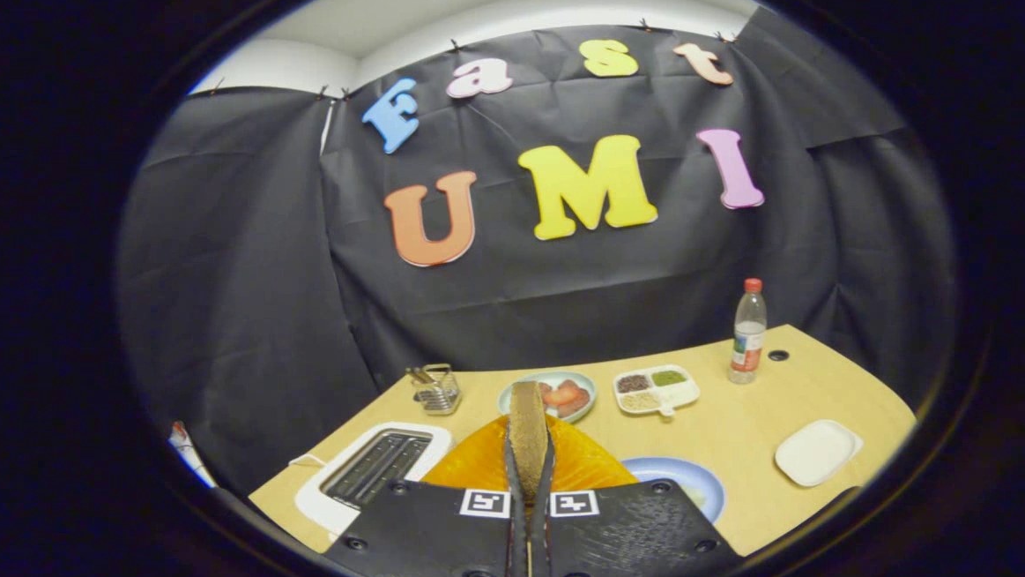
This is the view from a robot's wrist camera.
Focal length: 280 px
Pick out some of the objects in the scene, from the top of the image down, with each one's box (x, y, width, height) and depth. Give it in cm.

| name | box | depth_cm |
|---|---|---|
| blue letter | [362, 78, 57, 76] | 75.5 |
| pink letter | [696, 129, 69, 80] | 65.3 |
| yellow letter | [517, 135, 140, 105] | 73.7 |
| orange letter | [384, 171, 92, 96] | 84.2 |
| plastic bottle | [728, 278, 39, 106] | 40.1 |
| metal wire basket | [412, 363, 50, 53] | 53.6 |
| white divided dish | [613, 364, 87, 52] | 45.3 |
| plate of meat | [498, 371, 99, 52] | 52.8 |

